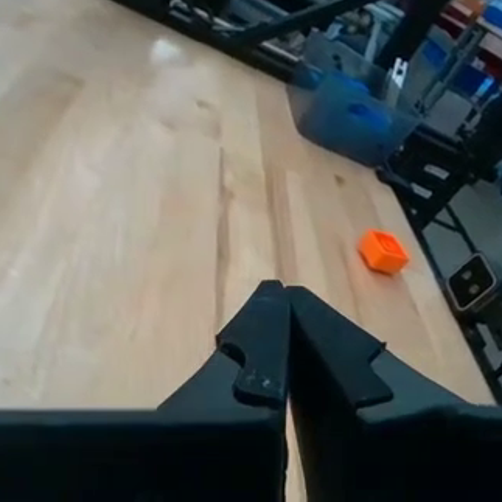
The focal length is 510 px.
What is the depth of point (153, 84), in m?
0.547
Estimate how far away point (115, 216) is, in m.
0.346
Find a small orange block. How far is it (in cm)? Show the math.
Location: (384, 255)
Opposite edges: (364, 235), (400, 270)
Size in pixels = √((400 − 364)² + (270 − 235)²) = 50 px
Actual size ≈ 4.5 cm
Distance = focal length × actual size / size in pixels = 510 × 4.5 / 50 = 45.9 cm
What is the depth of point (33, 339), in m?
0.245
